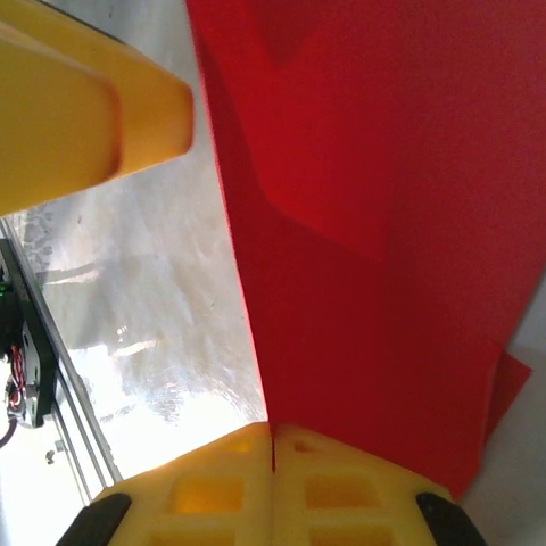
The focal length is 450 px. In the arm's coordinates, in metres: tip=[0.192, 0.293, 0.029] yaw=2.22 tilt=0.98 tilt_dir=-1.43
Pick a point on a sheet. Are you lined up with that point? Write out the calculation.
Sheet: at (394, 228)
Going straight down, the gripper lands at: (336, 426)
Gap right in the picture: about 0.017 m
Gap up in the picture: about 0.045 m
Picture right, in the arm's axes = (cos(yaw), sin(yaw)) = (cos(2.22), sin(2.22)) = (-0.605, 0.797)
Picture up, in the arm's axes = (-sin(yaw), cos(yaw)) = (-0.797, -0.605)
Move = gap right * picture right + gap up * picture up = 0.017 * (-0.605, 0.797) + 0.045 * (-0.797, -0.605) = (-0.046, -0.014) m
Goal = tip + move = (0.192, 0.293) + (-0.046, -0.014) = (0.146, 0.279) m
Distance to move = sqrt((-0.046)^2 + (-0.014)^2) = 0.048 m
Lined up (within 0.02 m)? 0.048 >= 0.02, so no
